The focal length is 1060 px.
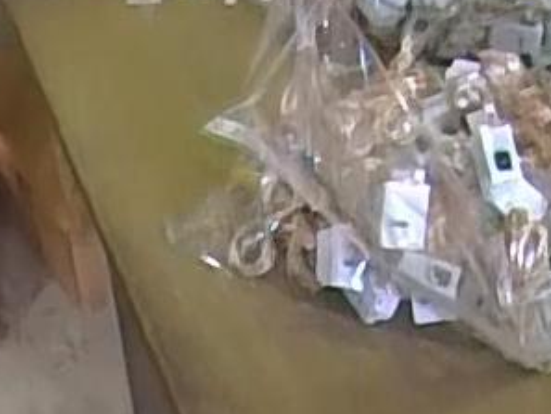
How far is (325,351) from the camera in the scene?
0.446 meters

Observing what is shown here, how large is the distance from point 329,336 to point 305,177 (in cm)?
7.0

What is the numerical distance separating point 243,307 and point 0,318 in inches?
40.00

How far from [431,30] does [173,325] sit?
233 mm

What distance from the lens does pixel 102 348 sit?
1385 millimetres

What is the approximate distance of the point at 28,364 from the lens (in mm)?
1404

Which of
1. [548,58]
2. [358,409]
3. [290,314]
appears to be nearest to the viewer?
[358,409]

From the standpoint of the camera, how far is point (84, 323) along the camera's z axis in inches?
54.19

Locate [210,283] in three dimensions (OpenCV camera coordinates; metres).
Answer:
(-0.030, 0.035, 0.484)

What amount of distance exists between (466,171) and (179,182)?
151 millimetres

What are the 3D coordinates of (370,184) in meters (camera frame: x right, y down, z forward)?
(0.039, -0.009, 0.435)

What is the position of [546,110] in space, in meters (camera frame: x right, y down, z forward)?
(0.114, -0.041, 0.454)

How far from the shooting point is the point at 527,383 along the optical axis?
1.409 ft

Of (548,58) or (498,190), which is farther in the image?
(548,58)

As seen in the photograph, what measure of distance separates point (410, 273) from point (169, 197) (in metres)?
0.139

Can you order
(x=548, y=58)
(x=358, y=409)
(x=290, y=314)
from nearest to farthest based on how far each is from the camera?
(x=358, y=409)
(x=290, y=314)
(x=548, y=58)

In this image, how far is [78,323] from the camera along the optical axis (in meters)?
1.377

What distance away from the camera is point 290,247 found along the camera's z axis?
469 millimetres

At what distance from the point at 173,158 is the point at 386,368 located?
6.51 inches

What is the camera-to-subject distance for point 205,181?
0.515 m

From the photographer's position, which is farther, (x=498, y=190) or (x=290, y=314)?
(x=290, y=314)

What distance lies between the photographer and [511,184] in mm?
419
